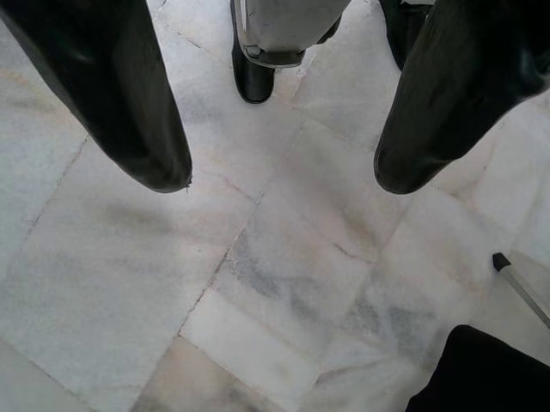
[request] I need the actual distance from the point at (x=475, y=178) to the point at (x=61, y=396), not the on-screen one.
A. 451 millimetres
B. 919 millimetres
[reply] B.
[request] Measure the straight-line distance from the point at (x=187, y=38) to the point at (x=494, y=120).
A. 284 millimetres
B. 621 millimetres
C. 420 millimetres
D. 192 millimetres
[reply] B.
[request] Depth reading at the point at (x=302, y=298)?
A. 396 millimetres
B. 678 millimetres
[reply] B.
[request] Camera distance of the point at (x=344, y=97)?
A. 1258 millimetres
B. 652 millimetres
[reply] B.
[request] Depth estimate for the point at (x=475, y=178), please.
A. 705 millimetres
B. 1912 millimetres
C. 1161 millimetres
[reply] A.
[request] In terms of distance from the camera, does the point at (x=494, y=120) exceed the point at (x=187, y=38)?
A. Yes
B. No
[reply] B.
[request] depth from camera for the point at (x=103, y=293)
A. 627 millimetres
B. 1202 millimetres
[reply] A.
